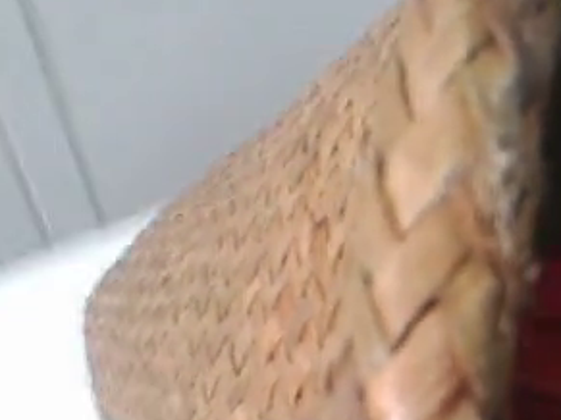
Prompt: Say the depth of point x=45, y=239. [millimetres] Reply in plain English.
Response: Somewhere near 683 mm.

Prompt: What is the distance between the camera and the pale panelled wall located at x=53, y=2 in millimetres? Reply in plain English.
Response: Approximately 599 mm.

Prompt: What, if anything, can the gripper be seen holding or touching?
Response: Nothing that can be seen; no gripper is visible.

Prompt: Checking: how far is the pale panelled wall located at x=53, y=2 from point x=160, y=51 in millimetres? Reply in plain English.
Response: I get 75 mm.

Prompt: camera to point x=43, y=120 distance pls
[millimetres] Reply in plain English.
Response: About 636 mm.

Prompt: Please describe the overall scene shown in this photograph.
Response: A tan, woven object with a thick braided edge, resembling a basket, fills much of the view at close range. Behind it are a bright white surface and a pale grey backdrop marked with straight lines. A dark area and a patch of red appear along the right edge, and the image is somewhat blurred.

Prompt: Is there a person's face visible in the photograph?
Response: No, there is not.

